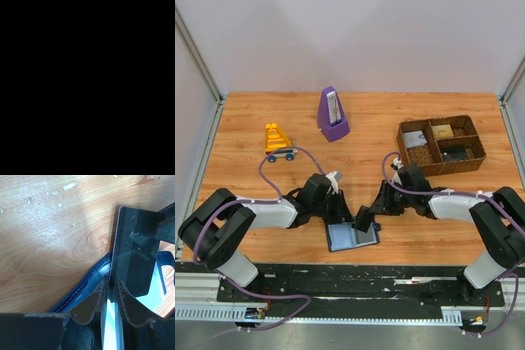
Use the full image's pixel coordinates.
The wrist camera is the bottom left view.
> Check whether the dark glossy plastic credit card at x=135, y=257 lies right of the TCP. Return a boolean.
true
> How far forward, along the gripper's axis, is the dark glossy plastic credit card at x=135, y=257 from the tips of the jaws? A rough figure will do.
Something like 2 centimeters.
